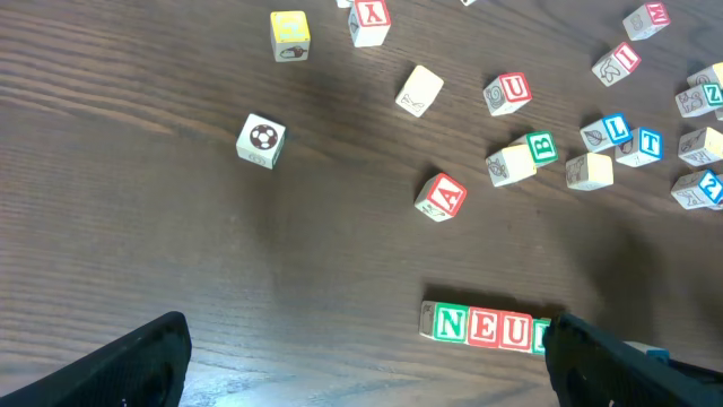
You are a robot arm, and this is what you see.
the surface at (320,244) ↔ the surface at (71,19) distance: 28.1 cm
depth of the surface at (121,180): 28.8 cm
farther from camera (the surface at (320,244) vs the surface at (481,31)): the surface at (481,31)
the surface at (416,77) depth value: 33.4 cm
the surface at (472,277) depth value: 34.2 cm
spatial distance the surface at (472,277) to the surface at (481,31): 26.9 cm
